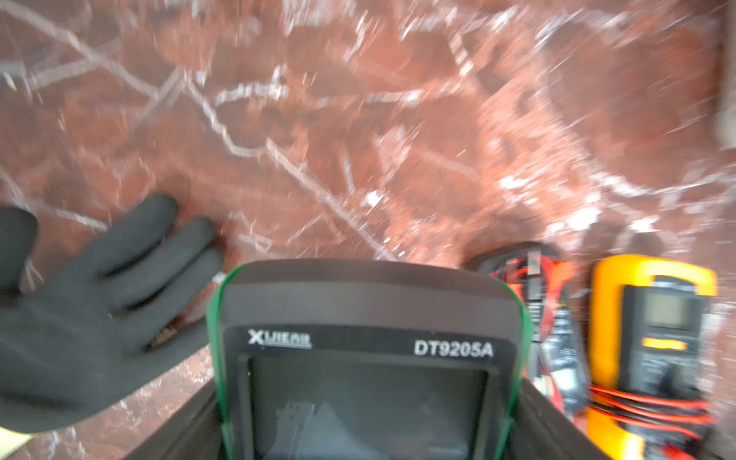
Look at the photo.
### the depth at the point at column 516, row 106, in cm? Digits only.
20.6

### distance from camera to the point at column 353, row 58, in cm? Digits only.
20.0

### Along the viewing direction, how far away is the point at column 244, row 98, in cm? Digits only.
19.7

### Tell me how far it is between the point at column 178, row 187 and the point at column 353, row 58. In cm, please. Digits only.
16.3

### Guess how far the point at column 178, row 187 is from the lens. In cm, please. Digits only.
19.7

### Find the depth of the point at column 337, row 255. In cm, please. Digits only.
20.4

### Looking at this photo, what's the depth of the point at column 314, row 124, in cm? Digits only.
20.0

